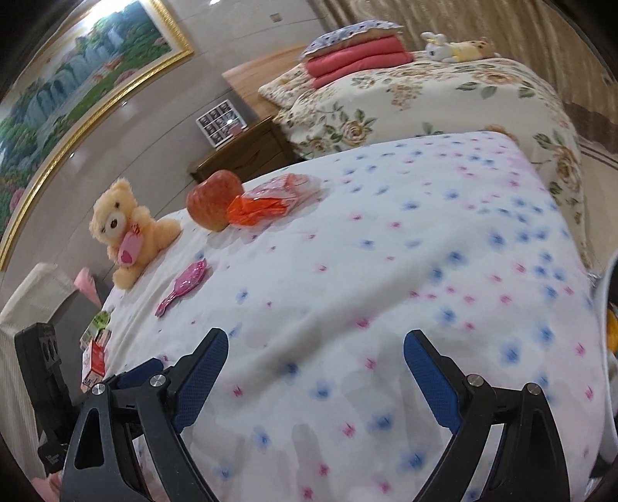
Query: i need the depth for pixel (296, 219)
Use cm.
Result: The camera is 26.1 centimeters from pixel (296, 219).
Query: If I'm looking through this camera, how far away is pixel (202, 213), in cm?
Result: The camera is 29.7 centimeters from pixel (202, 213).
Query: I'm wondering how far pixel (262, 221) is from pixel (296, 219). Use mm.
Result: 55 millimeters
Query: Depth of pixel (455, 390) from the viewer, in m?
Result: About 0.062 meters from the camera.
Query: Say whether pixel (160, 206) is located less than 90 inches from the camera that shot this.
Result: yes
